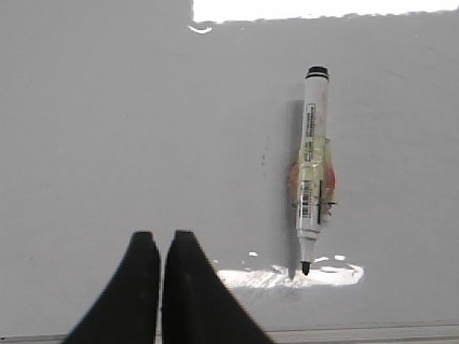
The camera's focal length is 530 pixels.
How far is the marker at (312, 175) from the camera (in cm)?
35.0
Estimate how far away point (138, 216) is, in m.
0.35
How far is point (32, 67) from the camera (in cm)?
38.6
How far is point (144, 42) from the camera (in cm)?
39.6
